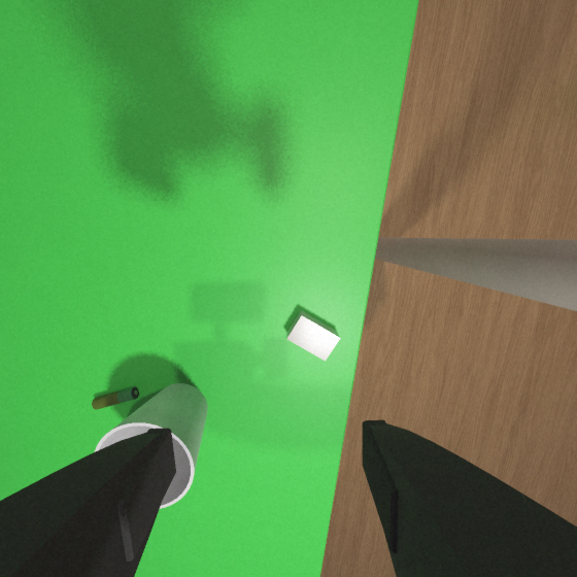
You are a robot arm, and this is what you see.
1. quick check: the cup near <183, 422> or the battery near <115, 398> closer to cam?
cup
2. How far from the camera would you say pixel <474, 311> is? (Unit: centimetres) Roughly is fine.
127
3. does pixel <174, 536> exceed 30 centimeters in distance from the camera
Yes
